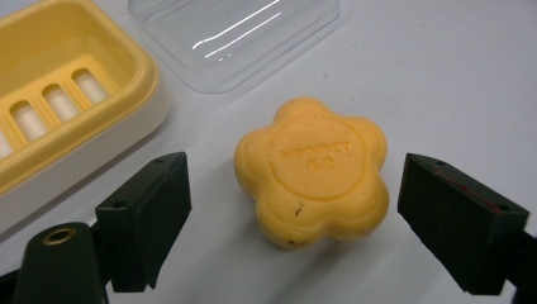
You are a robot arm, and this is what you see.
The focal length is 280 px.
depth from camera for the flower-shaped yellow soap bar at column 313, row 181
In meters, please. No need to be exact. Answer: About 0.10m
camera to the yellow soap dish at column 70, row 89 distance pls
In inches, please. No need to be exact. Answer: About 6in
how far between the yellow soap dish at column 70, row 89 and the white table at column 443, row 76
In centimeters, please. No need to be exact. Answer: About 22cm
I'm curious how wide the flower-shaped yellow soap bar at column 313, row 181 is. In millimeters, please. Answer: About 60mm
